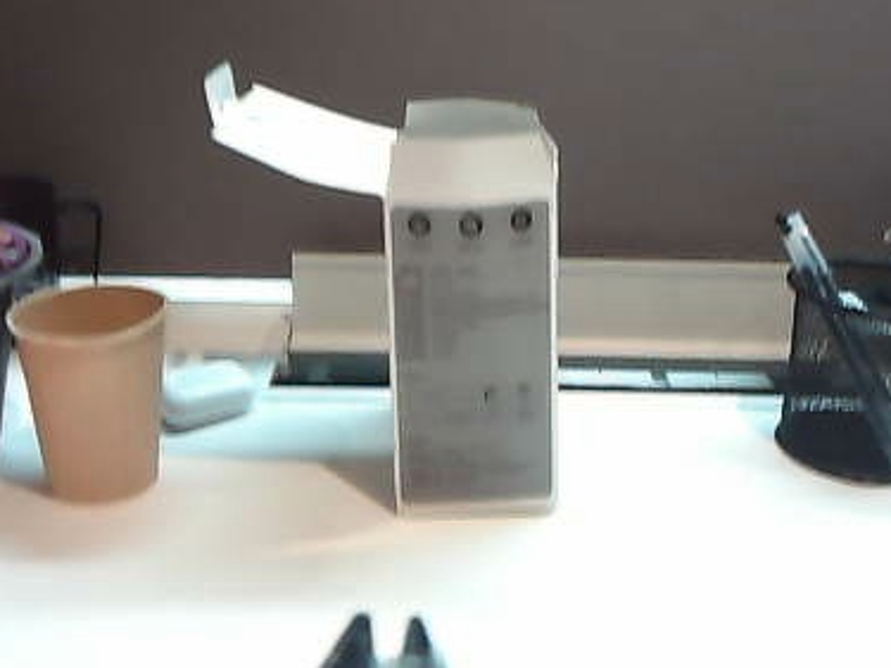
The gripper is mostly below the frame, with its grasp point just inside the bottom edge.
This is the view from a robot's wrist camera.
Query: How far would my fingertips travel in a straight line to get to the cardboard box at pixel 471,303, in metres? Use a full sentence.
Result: The Euclidean distance from the gripper fingertips to the cardboard box at pixel 471,303 is 0.400 metres.
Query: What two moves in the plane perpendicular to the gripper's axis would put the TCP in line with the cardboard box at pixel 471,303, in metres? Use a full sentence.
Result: It's 0.003 metres to the left and 0.192 metres down in the gripper's frame.
